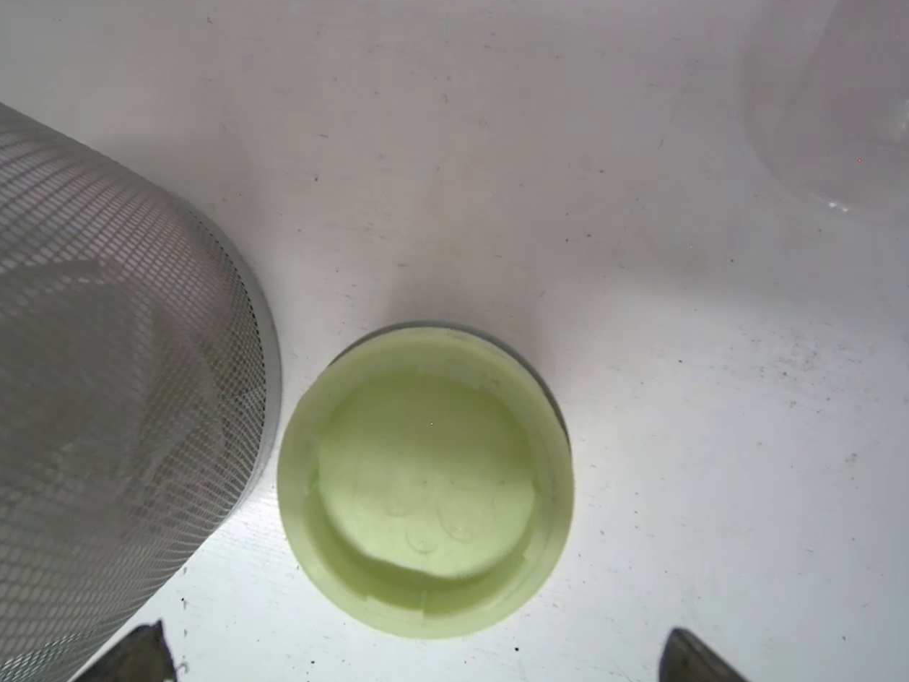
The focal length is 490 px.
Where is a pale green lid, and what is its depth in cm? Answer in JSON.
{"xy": [425, 459], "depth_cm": 13.3}
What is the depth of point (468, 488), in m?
0.135
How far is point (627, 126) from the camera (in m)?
0.210
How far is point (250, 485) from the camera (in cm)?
24.3
